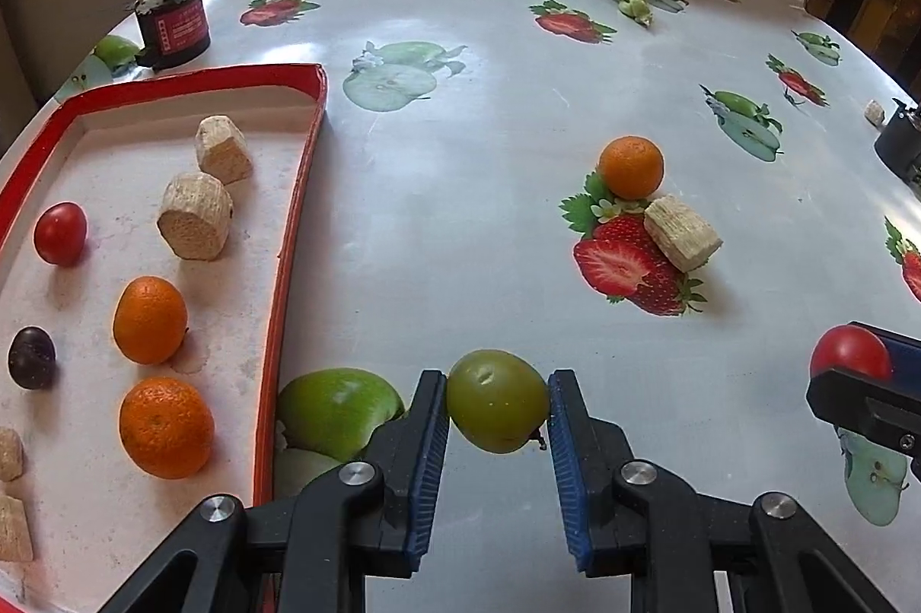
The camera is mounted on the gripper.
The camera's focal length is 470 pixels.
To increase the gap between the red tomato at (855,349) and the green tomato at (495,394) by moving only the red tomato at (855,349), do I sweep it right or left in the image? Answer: right
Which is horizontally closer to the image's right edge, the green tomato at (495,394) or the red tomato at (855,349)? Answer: the red tomato
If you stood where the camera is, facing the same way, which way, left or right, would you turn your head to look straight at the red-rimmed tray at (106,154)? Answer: left
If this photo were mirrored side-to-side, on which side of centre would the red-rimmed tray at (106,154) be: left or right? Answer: right
